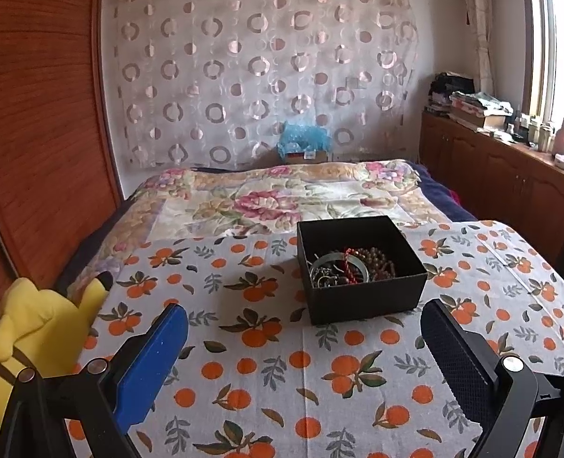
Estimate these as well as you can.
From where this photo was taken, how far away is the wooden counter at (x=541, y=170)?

about 3.2 feet

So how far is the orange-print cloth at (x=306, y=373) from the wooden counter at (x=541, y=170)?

about 4.9 feet

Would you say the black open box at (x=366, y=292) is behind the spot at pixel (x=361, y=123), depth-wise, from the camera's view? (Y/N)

N

